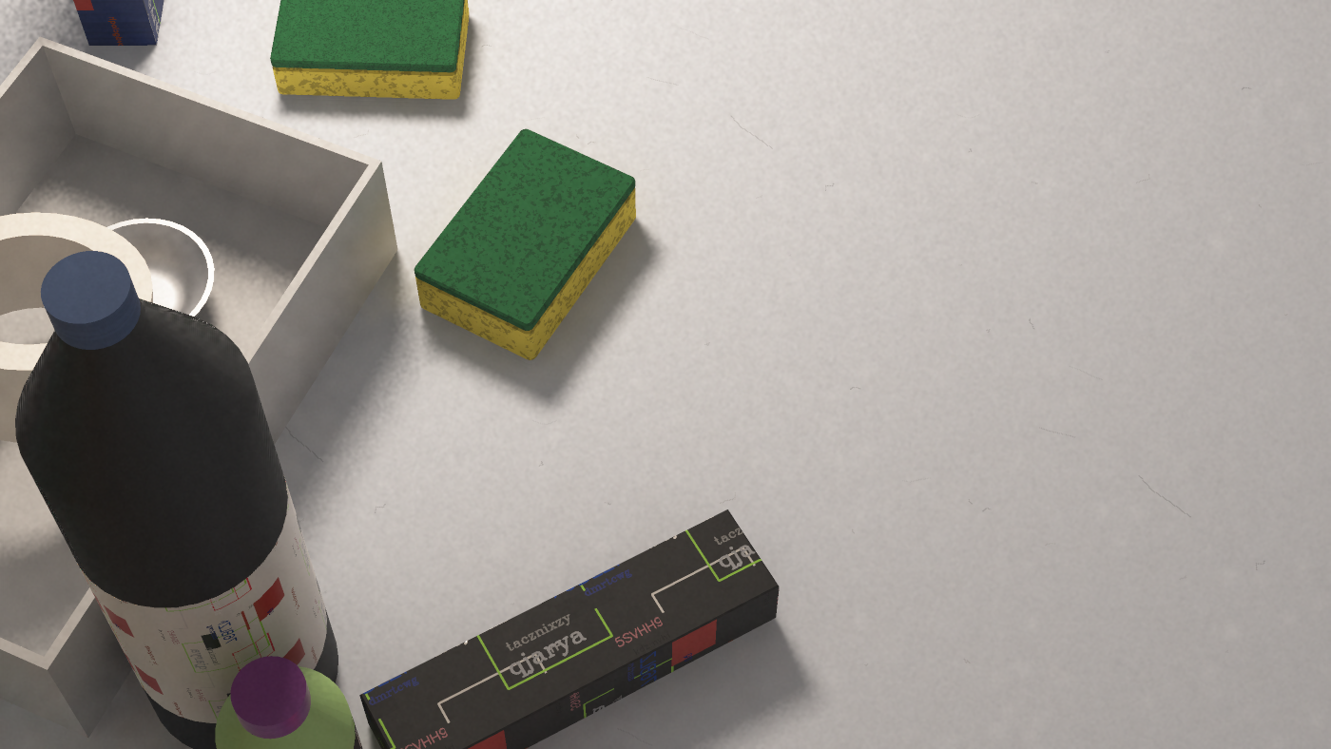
Looking through the camera, the box located at column 581, row 646 is about 92.5 cm away.
By my estimate, the bottle located at column 168, row 493 is 73.7 cm from the camera.
Comparing the surface at column 930, row 153 with the surface at column 419, row 687, the object at greater depth is the surface at column 930, row 153.
In this image, the depth of the sponge located at column 526, row 243 is roughly 104.5 cm.
